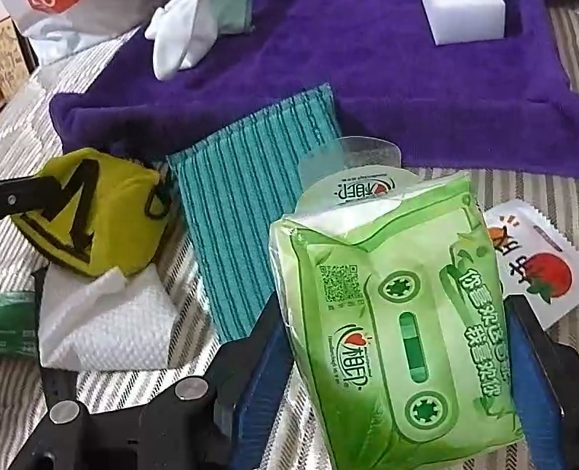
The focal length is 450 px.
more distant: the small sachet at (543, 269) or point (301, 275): the small sachet at (543, 269)
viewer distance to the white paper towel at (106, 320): 20.5 cm
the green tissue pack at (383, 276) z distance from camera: 10.4 cm
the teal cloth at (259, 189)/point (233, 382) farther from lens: the teal cloth at (259, 189)
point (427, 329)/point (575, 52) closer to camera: point (427, 329)
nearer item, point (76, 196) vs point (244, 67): point (76, 196)
